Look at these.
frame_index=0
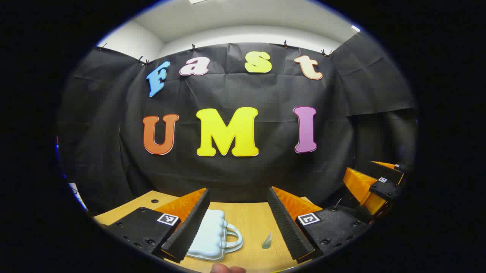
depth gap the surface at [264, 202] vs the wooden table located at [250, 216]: 13.0 cm
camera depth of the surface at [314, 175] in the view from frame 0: 62.6 cm
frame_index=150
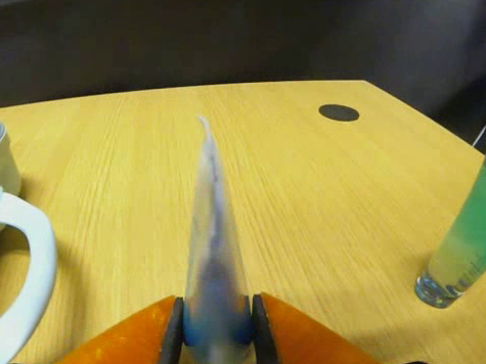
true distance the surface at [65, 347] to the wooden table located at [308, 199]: 19.8 cm
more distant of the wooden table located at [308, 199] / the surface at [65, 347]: the wooden table located at [308, 199]
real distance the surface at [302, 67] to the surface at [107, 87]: 31.6 cm
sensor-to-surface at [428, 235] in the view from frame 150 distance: 21.0 cm
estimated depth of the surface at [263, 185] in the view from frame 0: 65.5 cm
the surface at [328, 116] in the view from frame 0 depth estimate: 64.9 cm
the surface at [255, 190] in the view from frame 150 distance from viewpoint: 25.3 cm
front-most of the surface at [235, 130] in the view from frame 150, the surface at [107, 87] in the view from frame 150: the surface at [235, 130] in the view from frame 150
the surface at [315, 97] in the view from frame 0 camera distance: 66.2 cm
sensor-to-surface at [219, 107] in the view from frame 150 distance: 40.1 cm
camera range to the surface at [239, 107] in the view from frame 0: 65.4 cm
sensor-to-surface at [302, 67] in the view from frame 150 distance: 50.6 cm
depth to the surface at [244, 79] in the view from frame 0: 66.0 cm
